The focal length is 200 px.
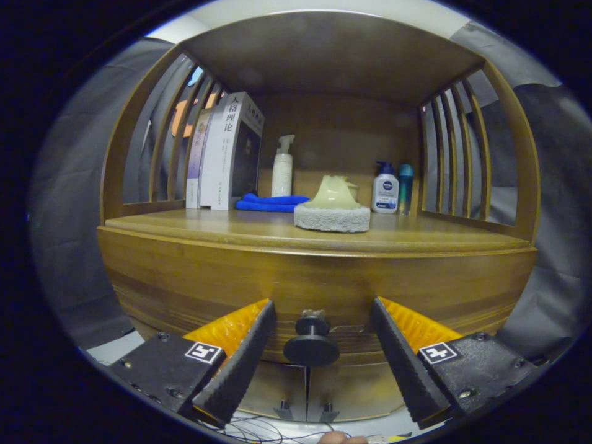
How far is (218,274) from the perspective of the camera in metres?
0.144

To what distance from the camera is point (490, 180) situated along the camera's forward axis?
7.57 inches

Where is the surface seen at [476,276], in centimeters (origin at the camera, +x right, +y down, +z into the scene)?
(16.3, 5.8, 11.9)

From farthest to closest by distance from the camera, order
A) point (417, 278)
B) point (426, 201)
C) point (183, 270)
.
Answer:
point (426, 201) → point (183, 270) → point (417, 278)

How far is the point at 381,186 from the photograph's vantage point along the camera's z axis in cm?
43.1

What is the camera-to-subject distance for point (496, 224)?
7.03 inches

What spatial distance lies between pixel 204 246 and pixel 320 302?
0.326 feet

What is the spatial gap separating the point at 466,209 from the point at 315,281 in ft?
1.054

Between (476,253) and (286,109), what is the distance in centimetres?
55.2

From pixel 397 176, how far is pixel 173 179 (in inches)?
20.16

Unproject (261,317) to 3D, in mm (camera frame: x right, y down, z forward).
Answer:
(-24, 70, 114)

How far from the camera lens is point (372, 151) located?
1.490 feet

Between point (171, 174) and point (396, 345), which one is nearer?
point (396, 345)

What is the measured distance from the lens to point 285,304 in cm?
14.1

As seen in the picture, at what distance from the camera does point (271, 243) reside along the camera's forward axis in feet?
0.457

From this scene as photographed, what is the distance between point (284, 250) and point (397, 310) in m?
0.093

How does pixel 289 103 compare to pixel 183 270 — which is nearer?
pixel 183 270

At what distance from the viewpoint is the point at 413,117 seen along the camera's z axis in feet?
1.364

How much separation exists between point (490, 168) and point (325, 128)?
1.309ft

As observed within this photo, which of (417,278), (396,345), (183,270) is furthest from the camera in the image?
(183,270)

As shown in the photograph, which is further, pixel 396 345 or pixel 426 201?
pixel 426 201

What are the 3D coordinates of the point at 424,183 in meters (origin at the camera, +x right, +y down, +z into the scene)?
(0.322, -0.117, 0.420)

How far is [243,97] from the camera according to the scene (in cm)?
30.7
